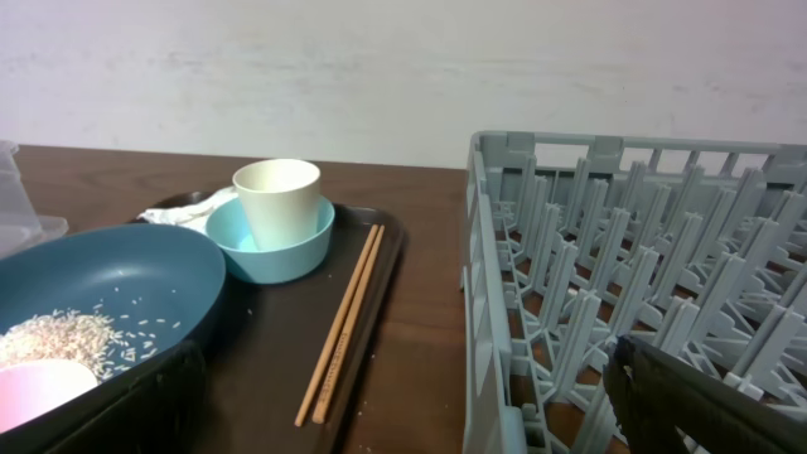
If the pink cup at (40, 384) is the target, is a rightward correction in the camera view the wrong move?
yes
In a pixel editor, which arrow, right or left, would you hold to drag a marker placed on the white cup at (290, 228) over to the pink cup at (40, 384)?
left
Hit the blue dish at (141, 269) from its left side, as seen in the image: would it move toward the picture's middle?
yes
